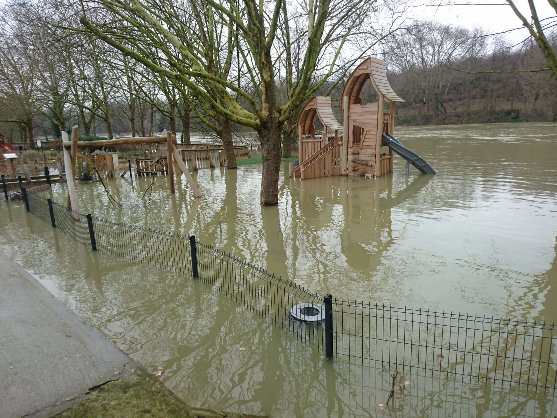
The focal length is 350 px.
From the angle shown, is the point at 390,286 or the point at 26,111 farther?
the point at 26,111

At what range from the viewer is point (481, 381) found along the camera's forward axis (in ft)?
12.3

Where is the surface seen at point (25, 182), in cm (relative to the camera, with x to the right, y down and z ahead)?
(-1323, -139, 1856)

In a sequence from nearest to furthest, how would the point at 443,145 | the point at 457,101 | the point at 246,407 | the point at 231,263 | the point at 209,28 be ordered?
the point at 246,407 → the point at 231,263 → the point at 209,28 → the point at 443,145 → the point at 457,101

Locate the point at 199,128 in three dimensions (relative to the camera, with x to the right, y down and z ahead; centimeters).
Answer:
(-746, -759, 3353)

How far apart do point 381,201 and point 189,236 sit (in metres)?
6.91

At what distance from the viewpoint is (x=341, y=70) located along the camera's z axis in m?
21.1

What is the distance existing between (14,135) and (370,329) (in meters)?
63.4

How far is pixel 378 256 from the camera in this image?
734 cm

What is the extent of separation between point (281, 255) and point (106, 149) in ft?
93.1

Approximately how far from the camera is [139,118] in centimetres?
3550

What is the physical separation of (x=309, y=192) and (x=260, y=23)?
6905mm

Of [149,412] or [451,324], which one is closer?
[149,412]

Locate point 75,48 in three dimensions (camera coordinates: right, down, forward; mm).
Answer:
(-7722, -6091, 13461)

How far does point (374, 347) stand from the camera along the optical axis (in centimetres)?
434

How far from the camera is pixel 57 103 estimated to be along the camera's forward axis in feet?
101

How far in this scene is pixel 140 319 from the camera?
5.21 m

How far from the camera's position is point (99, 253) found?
8.10 metres

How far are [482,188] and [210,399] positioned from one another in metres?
13.7

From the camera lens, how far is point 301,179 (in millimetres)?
17531

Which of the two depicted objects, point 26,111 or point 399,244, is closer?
point 399,244

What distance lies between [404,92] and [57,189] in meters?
67.5

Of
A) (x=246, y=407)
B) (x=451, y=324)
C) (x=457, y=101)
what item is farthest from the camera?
(x=457, y=101)
